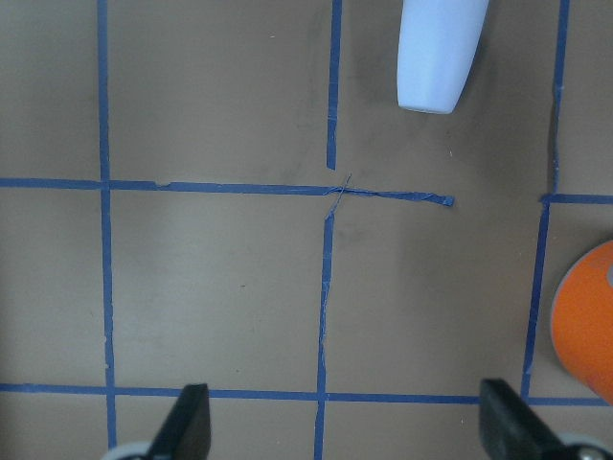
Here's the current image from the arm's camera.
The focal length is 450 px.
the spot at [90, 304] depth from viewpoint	49.8 centimeters
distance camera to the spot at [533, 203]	48.5 centimeters
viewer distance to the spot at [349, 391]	51.3 centimeters
